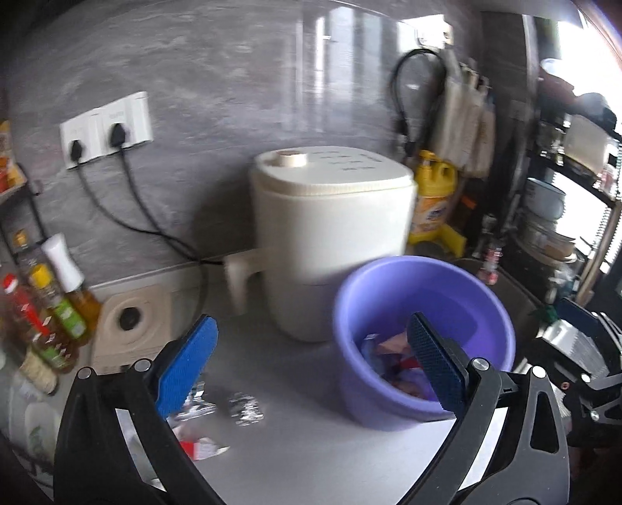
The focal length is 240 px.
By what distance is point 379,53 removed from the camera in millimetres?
346

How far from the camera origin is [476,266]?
52.1 cm

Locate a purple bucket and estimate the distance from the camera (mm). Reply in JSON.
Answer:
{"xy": [467, 295], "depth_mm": 246}

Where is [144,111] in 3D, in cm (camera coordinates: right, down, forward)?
(-25.8, -21.6, 25.7)

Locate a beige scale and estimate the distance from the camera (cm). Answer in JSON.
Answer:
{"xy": [131, 318], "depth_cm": 32.9}

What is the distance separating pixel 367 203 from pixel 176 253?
375mm

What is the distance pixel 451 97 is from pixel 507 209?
0.359m

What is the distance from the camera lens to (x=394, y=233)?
0.283 m

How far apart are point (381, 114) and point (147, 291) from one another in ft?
1.989

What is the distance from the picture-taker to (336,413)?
26.4cm

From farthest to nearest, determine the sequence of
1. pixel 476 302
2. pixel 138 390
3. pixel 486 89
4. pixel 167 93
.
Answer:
pixel 486 89 > pixel 167 93 > pixel 476 302 > pixel 138 390

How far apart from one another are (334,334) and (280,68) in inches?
15.79

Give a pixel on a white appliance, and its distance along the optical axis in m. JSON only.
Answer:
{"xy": [330, 233], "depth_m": 0.243}

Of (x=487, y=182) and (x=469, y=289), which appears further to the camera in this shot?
(x=487, y=182)

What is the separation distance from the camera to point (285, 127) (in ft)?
1.246

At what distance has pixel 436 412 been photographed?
124 mm

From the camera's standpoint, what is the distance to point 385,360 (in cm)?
26.9

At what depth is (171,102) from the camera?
0.903ft

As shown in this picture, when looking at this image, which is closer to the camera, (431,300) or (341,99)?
(431,300)

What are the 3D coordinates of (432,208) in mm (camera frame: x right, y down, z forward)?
(299, -101, 525)
